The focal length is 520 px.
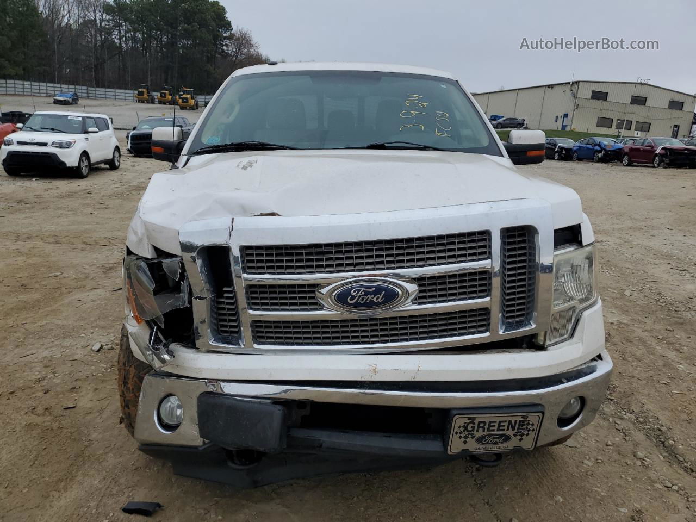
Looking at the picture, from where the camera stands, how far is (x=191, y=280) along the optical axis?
1802 millimetres

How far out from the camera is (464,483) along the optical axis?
247cm

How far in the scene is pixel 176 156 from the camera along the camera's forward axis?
3.50m

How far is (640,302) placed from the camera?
519 cm

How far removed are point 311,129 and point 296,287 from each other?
58.6 inches

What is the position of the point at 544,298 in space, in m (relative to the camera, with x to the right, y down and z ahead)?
(0.72, 0.14, 1.92)

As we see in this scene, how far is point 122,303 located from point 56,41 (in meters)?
89.1

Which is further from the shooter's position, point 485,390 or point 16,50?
point 16,50

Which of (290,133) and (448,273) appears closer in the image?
(448,273)

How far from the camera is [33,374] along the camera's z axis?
341 cm

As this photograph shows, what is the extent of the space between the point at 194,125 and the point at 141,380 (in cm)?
190

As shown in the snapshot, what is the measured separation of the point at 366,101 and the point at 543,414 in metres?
2.13

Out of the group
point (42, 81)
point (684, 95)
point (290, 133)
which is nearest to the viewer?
point (290, 133)

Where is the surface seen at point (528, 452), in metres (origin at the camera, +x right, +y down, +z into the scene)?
(0.92, 0.98, 2.69)

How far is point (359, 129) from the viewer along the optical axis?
3057 millimetres

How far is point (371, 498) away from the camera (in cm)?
236

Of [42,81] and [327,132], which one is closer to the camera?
[327,132]

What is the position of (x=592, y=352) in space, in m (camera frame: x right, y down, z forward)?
(0.96, 0.36, 2.06)

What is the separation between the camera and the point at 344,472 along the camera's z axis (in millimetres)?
2074

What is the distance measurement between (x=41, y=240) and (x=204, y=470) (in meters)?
6.27

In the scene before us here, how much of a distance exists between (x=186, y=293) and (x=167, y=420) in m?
0.48

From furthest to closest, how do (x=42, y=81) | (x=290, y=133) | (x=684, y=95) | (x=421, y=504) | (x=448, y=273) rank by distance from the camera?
(x=42, y=81)
(x=684, y=95)
(x=290, y=133)
(x=421, y=504)
(x=448, y=273)

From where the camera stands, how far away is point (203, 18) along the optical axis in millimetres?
55844
